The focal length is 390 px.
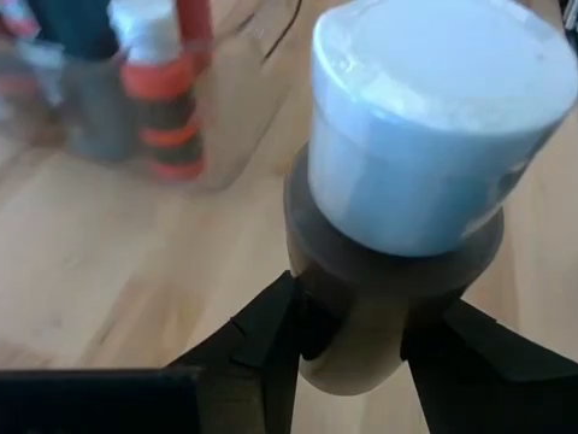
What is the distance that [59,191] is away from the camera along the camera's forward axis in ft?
0.789

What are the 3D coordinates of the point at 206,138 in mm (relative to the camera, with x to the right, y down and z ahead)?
(-56, -54, 274)

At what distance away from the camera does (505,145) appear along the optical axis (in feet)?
0.109

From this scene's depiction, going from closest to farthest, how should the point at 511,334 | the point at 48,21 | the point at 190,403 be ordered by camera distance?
the point at 190,403 < the point at 511,334 < the point at 48,21

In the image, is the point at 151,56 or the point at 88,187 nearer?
the point at 151,56

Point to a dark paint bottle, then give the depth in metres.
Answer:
[390, 261], 0.050 metres

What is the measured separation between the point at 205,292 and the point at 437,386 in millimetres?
152

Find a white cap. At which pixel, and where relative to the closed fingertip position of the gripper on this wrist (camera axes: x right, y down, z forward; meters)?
(444, 121), offset (-0.004, -0.028, -0.076)

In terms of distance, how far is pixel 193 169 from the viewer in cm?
24.8

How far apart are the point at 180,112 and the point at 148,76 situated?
0.025 meters

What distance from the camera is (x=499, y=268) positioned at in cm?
22.8

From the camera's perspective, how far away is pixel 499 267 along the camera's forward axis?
228mm

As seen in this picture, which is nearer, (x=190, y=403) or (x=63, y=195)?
(x=190, y=403)

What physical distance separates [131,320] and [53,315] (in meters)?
0.038

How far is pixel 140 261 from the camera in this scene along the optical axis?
0.714 feet

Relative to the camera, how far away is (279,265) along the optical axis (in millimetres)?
220

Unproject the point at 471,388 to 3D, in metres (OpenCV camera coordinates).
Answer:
(0.031, 0.029, 0.063)

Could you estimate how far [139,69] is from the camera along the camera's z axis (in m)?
0.187

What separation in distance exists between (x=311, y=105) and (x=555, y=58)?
27.4cm
